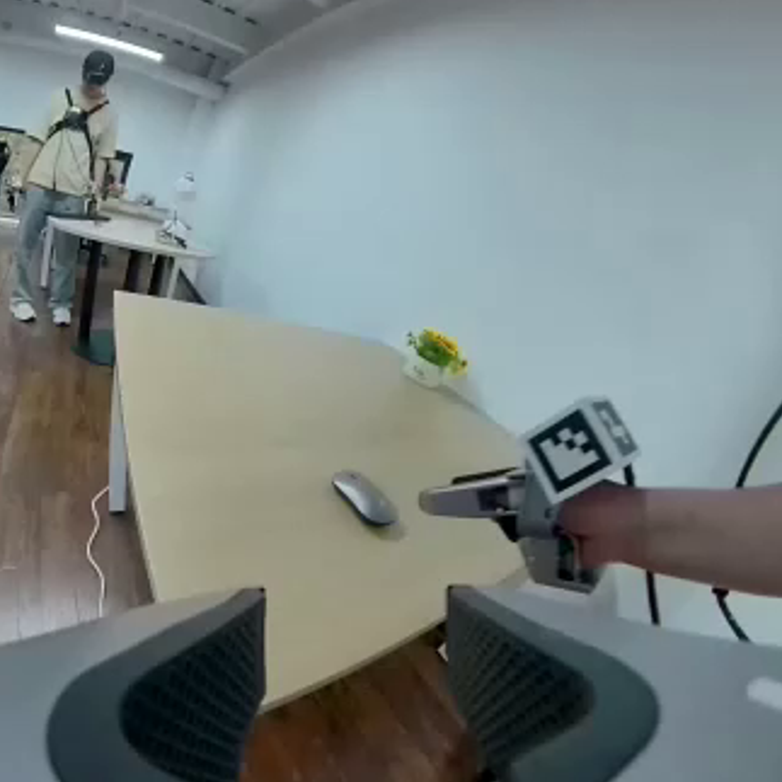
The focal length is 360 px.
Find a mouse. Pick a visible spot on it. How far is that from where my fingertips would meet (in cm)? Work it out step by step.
Where the fingertips would meet: at (386, 588), depth ≈ 11.0 cm
Mouse: at (352, 485), depth ≈ 48.9 cm
Ahead = object depth − fingertip depth = 48.9 − 11.0 = 37.9 cm
Right of the fingertips ≈ -2.1 cm
Down from the fingertips ≈ 3.5 cm
Distance = √(ahead² + right² + down²) = √(37.9² + (-2.1)² + 3.5²) = 38.1 cm
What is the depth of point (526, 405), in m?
1.042
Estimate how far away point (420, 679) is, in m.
1.054
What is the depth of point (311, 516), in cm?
43.9
